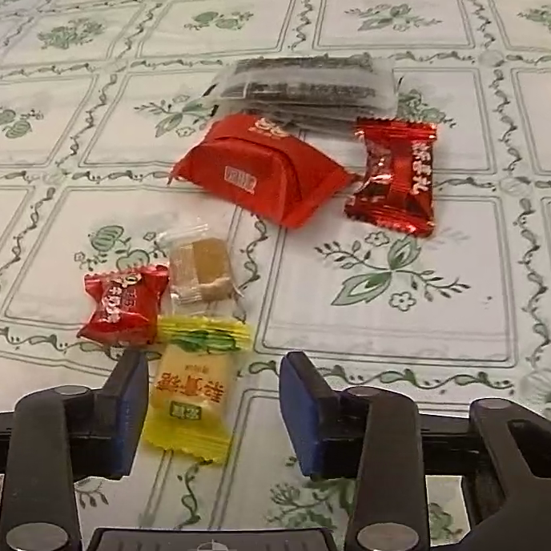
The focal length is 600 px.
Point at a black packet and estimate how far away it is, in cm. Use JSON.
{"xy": [310, 85], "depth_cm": 25.1}
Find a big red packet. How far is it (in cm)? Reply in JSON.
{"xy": [266, 177], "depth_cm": 22.0}
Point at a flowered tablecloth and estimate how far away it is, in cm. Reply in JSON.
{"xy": [454, 37], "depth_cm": 28.7}
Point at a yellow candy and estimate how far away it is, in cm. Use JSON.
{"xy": [194, 393], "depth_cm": 17.0}
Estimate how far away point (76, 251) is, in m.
0.235
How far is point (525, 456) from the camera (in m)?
0.076
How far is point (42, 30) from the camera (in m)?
0.385
